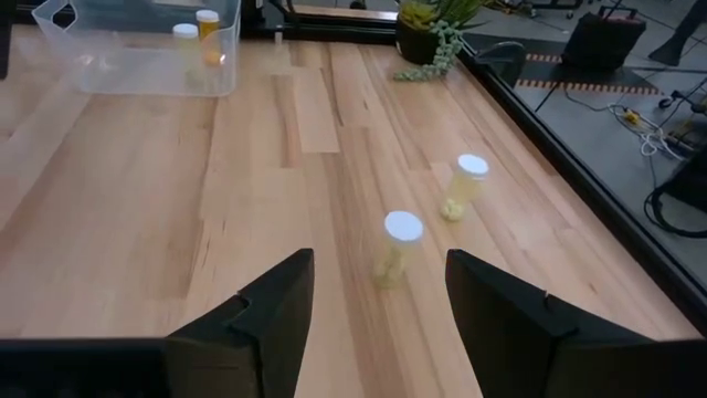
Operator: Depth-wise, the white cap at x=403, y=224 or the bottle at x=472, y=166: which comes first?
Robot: the white cap
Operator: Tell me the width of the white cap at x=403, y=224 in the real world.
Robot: about 3 cm
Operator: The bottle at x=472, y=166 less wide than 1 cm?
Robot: nope
